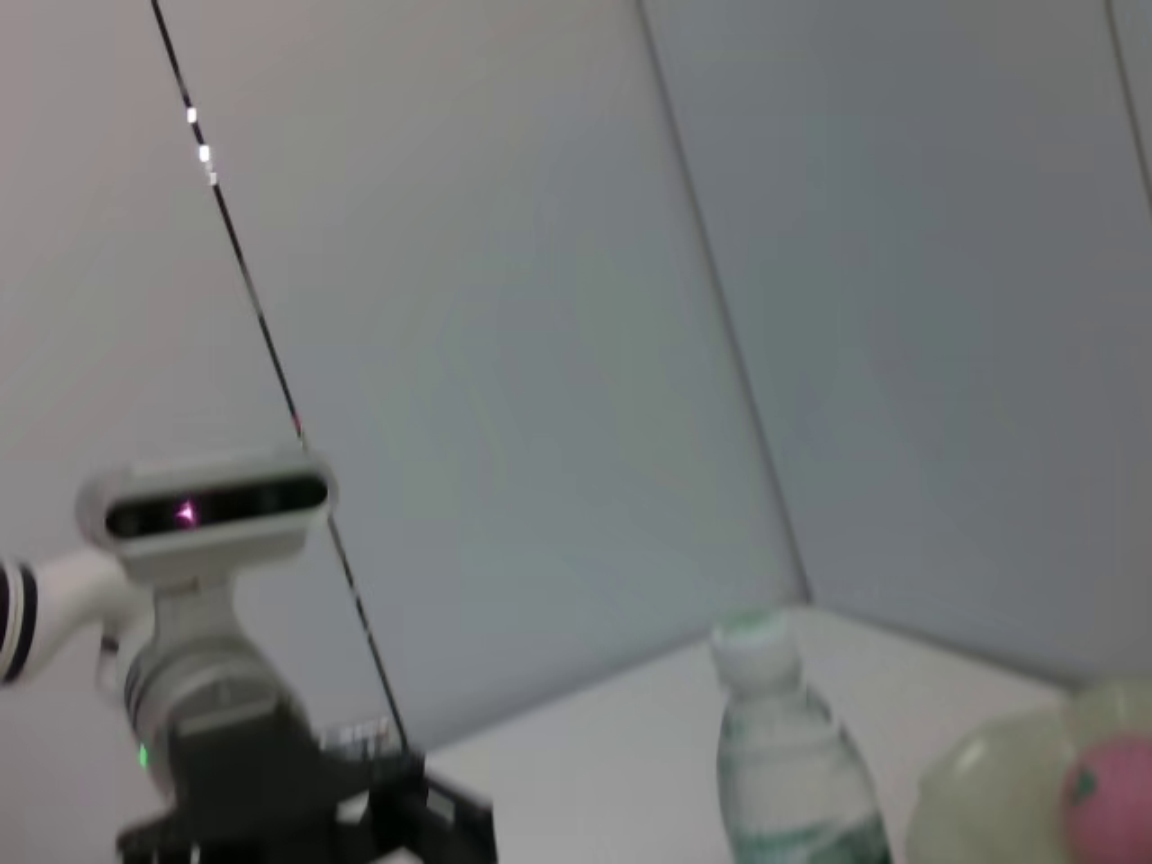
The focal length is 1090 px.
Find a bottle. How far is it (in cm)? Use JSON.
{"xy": [783, 758], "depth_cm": 40.2}
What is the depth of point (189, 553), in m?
0.407
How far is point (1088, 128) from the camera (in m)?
0.524
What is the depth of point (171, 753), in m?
0.377
